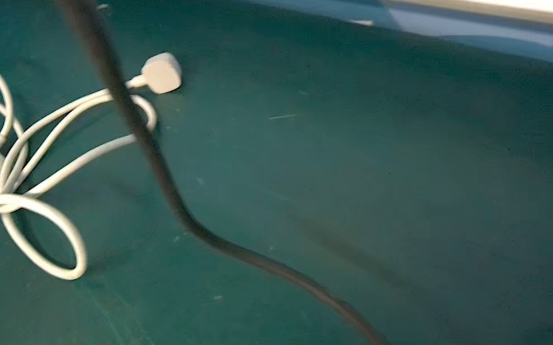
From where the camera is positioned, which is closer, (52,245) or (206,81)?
(52,245)

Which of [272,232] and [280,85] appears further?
[280,85]

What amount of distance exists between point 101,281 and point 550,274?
0.30 metres

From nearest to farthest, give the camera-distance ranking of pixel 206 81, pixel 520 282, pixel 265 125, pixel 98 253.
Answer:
pixel 520 282, pixel 98 253, pixel 265 125, pixel 206 81

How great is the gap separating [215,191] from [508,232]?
20.3 centimetres

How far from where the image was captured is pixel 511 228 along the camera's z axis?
0.28 meters

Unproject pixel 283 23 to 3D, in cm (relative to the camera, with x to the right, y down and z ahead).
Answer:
(0.3, -15.3, 42.9)

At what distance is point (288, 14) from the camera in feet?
1.43

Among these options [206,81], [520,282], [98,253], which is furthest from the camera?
[206,81]

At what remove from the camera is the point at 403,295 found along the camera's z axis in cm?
26.4

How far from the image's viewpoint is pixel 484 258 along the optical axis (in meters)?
0.27

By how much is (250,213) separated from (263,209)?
0.01 metres

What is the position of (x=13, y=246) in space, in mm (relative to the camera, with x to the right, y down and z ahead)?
(-240, 63, 302)

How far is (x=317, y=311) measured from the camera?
0.856 feet

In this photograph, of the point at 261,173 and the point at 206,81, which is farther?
the point at 206,81

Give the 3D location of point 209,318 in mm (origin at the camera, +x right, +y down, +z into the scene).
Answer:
(-49, 96, 261)

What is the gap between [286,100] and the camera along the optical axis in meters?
0.37

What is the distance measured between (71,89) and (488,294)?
1.414 ft

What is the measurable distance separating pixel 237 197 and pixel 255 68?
14.6cm

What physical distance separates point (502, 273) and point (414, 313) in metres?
0.06

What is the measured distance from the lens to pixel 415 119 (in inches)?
13.41

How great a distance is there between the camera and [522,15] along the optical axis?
0.30m

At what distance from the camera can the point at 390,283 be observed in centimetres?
26.9
